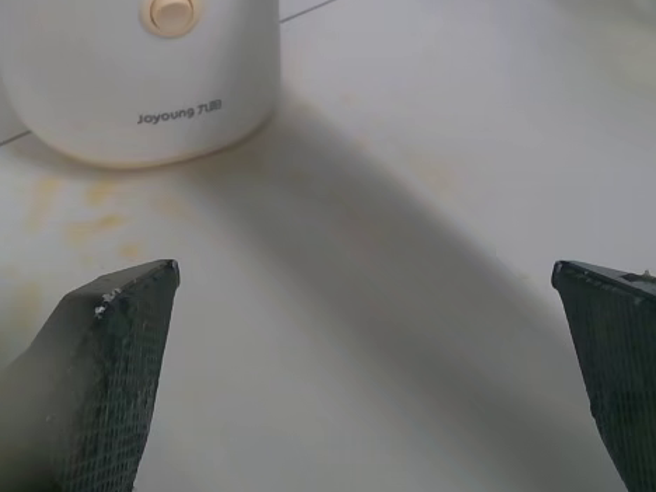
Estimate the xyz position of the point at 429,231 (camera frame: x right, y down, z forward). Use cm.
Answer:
(4.6, -0.6, 25.3)

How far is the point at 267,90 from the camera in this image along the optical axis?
26.9cm

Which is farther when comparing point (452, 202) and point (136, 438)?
point (452, 202)

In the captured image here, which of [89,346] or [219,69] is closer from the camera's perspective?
[89,346]

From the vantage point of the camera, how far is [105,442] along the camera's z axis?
67 mm

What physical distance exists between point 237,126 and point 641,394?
0.217m

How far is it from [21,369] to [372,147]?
9.44 inches

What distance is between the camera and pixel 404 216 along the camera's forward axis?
0.843ft

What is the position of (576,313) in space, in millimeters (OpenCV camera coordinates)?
(42, 11, 94)

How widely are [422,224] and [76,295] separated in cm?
19.7

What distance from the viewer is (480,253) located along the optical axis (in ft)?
0.816

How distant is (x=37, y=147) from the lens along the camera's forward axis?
252 mm

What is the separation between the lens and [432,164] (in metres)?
0.282

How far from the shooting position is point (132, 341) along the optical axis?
0.077 metres

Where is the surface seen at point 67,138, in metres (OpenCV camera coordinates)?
(-0.115, -0.048, 0.239)

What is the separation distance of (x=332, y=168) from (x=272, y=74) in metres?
0.055

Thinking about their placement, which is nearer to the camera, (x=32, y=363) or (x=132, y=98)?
(x=32, y=363)

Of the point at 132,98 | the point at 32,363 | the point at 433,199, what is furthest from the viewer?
the point at 433,199

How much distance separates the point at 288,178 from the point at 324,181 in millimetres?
17

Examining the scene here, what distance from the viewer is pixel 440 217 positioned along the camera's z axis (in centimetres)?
26.0

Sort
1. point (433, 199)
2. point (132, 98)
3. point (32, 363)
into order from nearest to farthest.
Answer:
point (32, 363) < point (132, 98) < point (433, 199)

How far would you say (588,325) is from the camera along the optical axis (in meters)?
0.090
